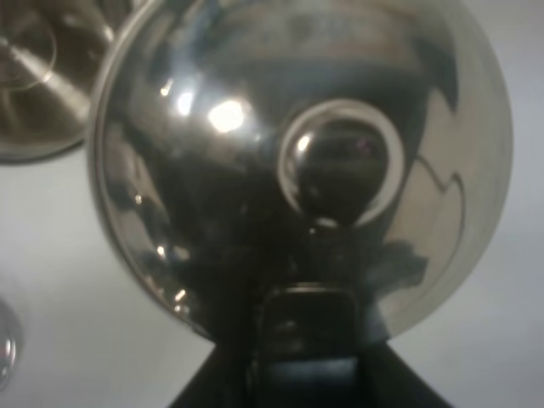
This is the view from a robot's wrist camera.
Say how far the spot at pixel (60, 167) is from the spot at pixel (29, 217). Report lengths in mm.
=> about 30mm
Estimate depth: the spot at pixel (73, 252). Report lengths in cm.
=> about 28.5cm
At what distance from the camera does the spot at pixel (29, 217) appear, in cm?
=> about 26.0cm
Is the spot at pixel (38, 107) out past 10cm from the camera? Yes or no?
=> yes
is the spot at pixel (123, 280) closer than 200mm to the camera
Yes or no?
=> no
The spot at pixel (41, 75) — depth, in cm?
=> about 20.4cm
